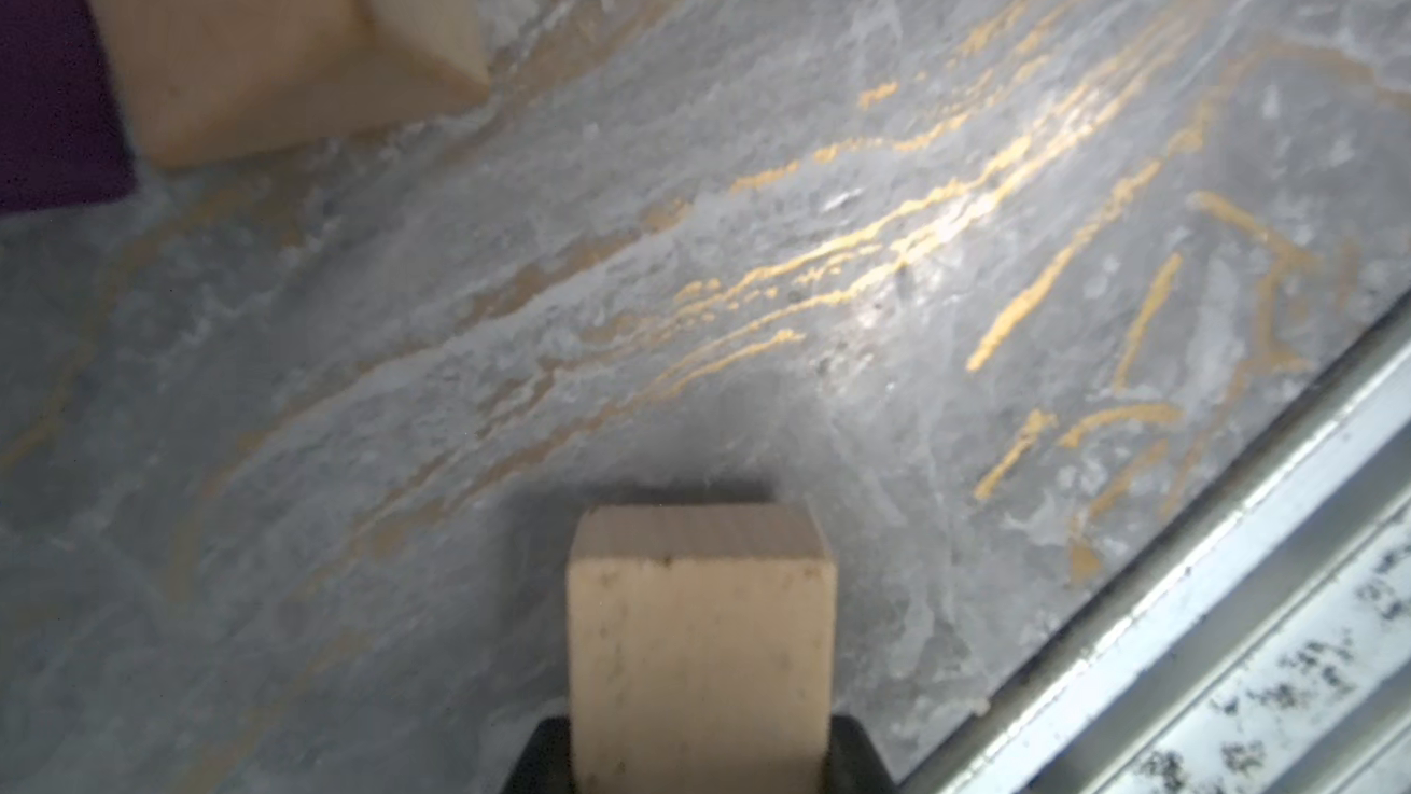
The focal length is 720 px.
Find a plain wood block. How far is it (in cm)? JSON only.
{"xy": [701, 590], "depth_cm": 7.7}
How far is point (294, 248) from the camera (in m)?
0.09
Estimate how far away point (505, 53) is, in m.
0.08
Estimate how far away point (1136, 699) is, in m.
0.11
